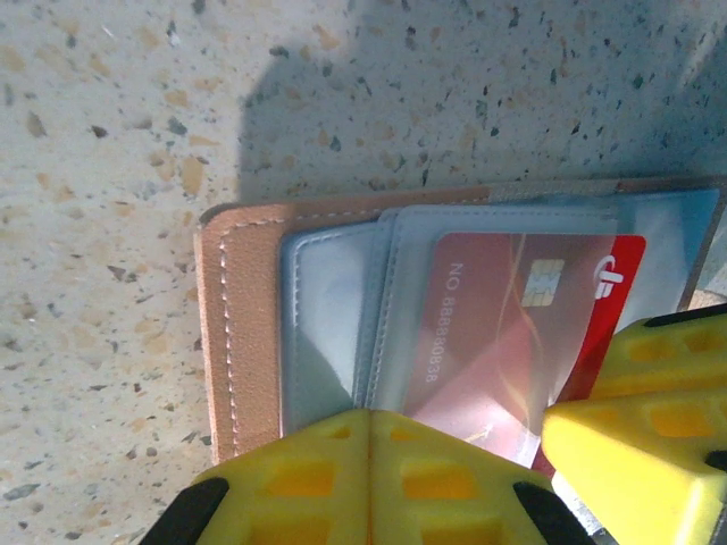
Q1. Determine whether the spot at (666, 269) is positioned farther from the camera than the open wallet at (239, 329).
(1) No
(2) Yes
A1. 2

